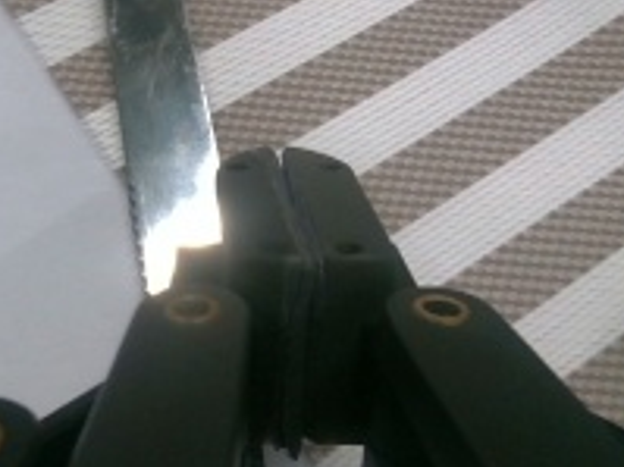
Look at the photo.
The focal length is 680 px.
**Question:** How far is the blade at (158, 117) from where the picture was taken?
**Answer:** From where the picture was taken, the blade at (158, 117) is about 11.2 cm away.

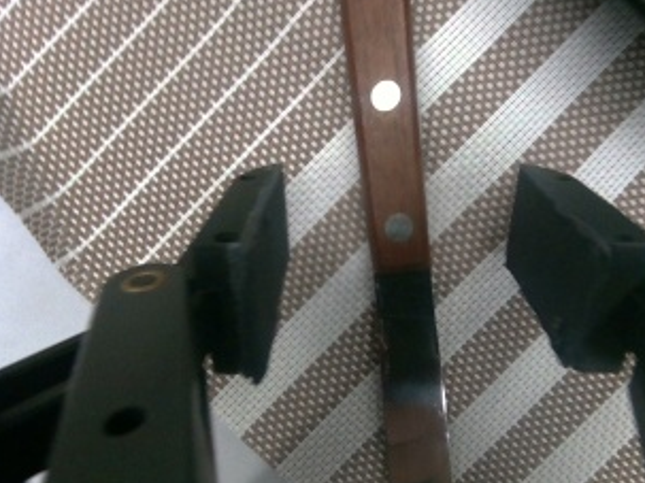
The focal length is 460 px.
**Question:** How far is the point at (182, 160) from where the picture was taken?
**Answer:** From where the picture was taken, the point at (182, 160) is about 11.2 cm away.

